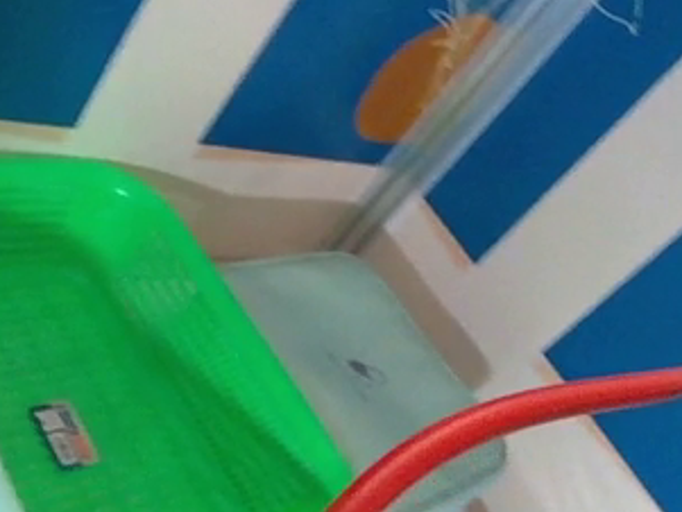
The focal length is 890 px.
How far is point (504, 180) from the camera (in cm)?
88.2
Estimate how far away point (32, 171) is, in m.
0.678
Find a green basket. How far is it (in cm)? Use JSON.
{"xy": [69, 291], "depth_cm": 74.1}
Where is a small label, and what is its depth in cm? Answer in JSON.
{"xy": [55, 417], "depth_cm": 64.7}
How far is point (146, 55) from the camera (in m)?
0.664
